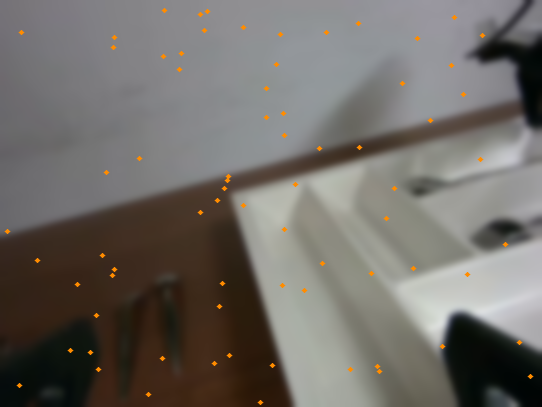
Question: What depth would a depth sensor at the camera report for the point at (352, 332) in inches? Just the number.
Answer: 12.0

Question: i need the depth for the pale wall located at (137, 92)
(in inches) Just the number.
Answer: 21.5

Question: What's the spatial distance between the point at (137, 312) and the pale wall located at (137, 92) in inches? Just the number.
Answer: 13.1

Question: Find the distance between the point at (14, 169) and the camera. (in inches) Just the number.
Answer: 21.6

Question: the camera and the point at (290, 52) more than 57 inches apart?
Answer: No

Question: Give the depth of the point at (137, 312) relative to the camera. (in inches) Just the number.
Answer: 14.7

